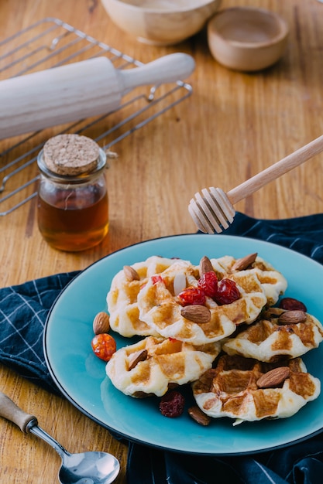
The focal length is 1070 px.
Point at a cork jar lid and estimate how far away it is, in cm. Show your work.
Location: (70, 155)
Endpoints: (42, 154), (99, 155)
Apparent size = √((99 − 42)² + (155 − 154)²) = 57 px
Real size ≈ 4.5 cm
Depth = focal length × real size / apparent size = 1070 × 4.5 / 57 = 84.5 cm
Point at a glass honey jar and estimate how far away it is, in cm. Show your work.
Location: (73, 193)
Endpoints: (70, 134), (74, 250)
Apparent size = √((74 − 70)² + (250 − 134)²) = 116 px
Real size ≈ 9.4 cm
Depth = focal length × real size / apparent size = 1070 × 9.4 / 116 = 86.7 cm
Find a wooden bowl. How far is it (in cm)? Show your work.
Location: (247, 38)
Endpoints: (207, 36), (286, 39)
Apparent size = √((286 − 207)² + (39 − 36)²) = 79 px
Real size ≈ 8.3 cm
Depth = focal length × real size / apparent size = 1070 × 8.3 / 79 = 112.4 cm
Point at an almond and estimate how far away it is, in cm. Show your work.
Location: (273, 377)
Endpoints: (257, 385), (289, 369)
Apparent size = √((289 − 257)² + (385 − 369)²) = 36 px
Real size ≈ 2.4 cm
Depth = focal length × real size / apparent size = 1070 × 2.4 / 36 = 71.3 cm
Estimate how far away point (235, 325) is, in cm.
72.8
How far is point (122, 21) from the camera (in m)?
1.12
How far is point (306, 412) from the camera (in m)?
0.72
